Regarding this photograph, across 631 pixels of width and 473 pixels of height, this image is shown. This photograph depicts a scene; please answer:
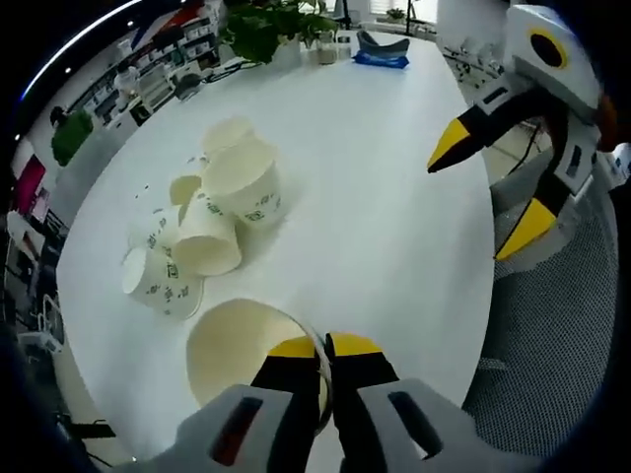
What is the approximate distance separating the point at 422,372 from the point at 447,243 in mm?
142

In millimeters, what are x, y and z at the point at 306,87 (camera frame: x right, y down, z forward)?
(-37, -366, 414)

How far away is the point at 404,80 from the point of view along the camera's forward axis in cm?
41.2

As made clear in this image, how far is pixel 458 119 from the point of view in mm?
118

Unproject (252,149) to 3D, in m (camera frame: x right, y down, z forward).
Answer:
(-0.067, -0.086, 0.185)

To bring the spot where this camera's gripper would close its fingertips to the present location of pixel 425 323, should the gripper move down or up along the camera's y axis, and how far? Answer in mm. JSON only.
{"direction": "down", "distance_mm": 35}

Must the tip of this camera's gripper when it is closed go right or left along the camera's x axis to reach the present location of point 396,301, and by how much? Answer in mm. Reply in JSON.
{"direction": "right", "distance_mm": 76}

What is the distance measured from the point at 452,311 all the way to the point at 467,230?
103 millimetres

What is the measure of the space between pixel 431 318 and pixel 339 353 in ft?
0.45

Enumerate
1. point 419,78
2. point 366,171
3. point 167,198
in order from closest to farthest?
point 366,171 → point 167,198 → point 419,78

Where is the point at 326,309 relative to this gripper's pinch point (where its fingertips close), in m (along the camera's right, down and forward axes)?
(0.008, 0.019, 0.066)

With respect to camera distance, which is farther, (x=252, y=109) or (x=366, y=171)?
(x=252, y=109)

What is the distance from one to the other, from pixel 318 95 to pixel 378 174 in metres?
0.28

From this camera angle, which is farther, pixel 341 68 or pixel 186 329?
pixel 341 68

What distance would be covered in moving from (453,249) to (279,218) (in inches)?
7.93

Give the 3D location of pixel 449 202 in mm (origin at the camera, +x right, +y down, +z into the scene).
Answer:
(164, -44, 228)

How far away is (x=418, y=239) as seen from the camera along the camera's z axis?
0.694 feet

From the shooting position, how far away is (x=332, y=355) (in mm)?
85

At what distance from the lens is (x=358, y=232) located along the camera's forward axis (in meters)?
0.22

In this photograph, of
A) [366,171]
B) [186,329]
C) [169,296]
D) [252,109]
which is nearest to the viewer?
[169,296]

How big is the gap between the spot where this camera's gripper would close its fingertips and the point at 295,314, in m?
0.07

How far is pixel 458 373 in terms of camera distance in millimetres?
141

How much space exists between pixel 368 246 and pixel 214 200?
0.529ft

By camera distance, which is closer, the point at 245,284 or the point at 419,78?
the point at 245,284

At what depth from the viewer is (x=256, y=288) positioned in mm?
207

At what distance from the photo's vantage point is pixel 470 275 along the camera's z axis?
0.18 m

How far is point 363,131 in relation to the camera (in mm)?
303
